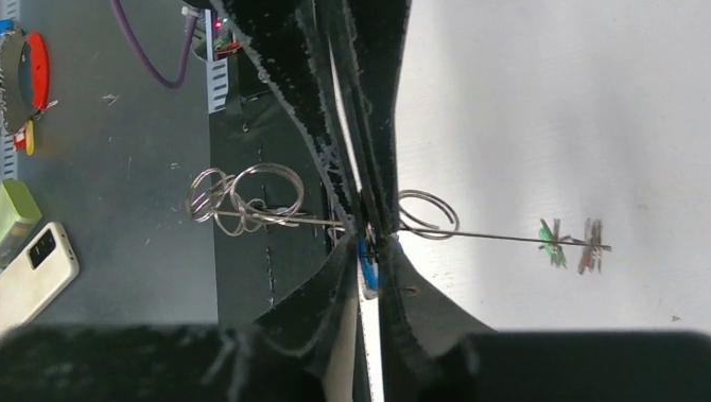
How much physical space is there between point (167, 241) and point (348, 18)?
464mm

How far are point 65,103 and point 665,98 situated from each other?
26.19 inches

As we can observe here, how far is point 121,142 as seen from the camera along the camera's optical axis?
548 mm

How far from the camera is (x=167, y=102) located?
0.52 metres

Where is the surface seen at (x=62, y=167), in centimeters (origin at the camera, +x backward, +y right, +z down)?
(-59.1, -37.3, -4.4)

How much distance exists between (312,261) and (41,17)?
1.807 ft

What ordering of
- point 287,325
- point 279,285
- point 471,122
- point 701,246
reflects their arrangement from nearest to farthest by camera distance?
1. point 287,325
2. point 701,246
3. point 471,122
4. point 279,285

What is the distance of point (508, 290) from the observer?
13.79 inches

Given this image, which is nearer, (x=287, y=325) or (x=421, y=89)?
(x=287, y=325)

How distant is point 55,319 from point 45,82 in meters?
0.31

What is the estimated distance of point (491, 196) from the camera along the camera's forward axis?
362mm

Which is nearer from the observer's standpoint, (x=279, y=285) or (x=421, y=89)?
(x=421, y=89)

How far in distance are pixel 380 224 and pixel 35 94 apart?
66.9 cm

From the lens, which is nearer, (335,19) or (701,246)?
(335,19)

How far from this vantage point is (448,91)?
0.39m

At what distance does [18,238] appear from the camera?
0.59m

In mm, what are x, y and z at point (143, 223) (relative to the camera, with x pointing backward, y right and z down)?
(-519, -236, 25)

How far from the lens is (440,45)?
39.1 cm

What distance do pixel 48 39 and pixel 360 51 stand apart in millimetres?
705

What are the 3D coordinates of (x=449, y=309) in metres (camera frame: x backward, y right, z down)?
(-0.088, 0.018, 0.021)

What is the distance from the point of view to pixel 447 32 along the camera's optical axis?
39.0 centimetres

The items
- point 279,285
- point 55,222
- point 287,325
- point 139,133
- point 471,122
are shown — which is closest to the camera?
point 287,325

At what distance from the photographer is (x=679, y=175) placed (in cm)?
30.9
